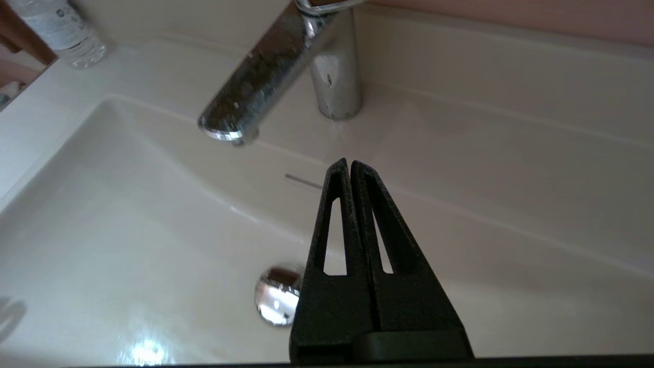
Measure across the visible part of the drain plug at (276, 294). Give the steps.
True size ≈ 6.2 cm
Edge pixels: (268, 323), (284, 267)
Apparent size = √((284 - 268)² + (323 - 267)²) = 58 px
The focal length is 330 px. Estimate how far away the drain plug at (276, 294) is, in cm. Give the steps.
Distance from the camera = focal length · true size / apparent size = 330 · 6.2 / 58 = 35.3 cm
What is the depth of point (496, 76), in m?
0.272
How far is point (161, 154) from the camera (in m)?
0.433
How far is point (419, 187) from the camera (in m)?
0.276
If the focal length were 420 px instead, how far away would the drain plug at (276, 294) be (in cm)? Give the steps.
Distance from the camera = focal length · true size / apparent size = 420 · 6.2 / 58 = 44.9 cm
